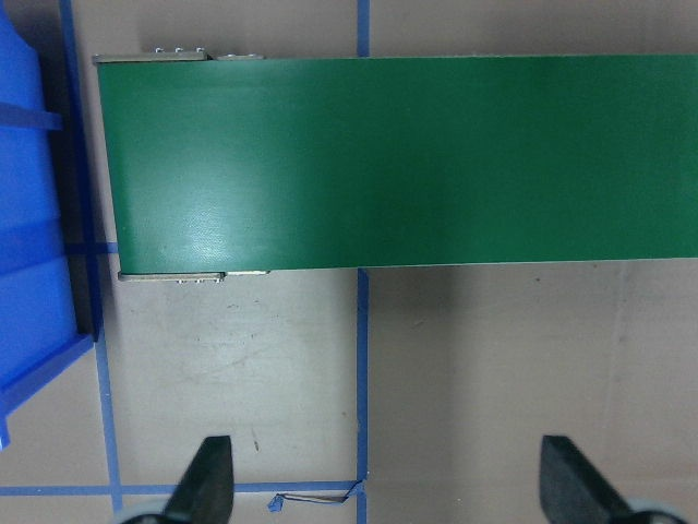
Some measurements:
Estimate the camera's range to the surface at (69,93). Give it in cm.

About 41.8 cm from the camera.

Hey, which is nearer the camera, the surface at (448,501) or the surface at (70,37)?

The surface at (70,37), by the look of it.

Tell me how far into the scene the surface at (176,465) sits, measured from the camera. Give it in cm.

I'd estimate 48.9 cm.

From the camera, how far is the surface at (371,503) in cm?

Estimated at 50.4 cm.

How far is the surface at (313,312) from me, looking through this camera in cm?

The surface at (313,312) sits about 46.3 cm away.

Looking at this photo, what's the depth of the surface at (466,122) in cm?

36.6 cm.

